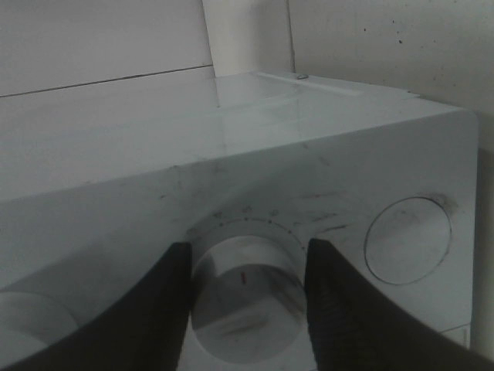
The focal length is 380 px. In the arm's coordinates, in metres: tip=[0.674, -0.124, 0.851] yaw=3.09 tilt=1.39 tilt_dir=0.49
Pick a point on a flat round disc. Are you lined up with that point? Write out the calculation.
Flat round disc: at (408, 240)
Spot straight below the gripper: (247, 271)
Gap right in the image ≈ -0.005 m, ignoring height (the point only appears right of the landing spot because of the viewpoint)
Gap up in the image ≈ -0.013 m, ignoring height (the point only appears above the landing spot because of the viewpoint)
Image right, in the arm's axes = (cos(yaw), sin(yaw)) = (cos(3.09), sin(3.09)) = (-0.999, 0.052)
Image up, in the arm's axes = (-sin(yaw), cos(yaw)) = (-0.052, -0.999)
Move = gap right * image right + gap up * image up = -0.005 * (-0.999, 0.052) + (-0.013) * (-0.052, -0.999) = (0.006, 0.013) m
Target = tip + move = (0.674, -0.124) + (0.006, 0.013) = (0.680, -0.111) m
Distance to move = sqrt(0.006^2 + 0.013^2) = 0.014 m
Lined up (within 0.02 m)? 0.014 < 0.02, so yes
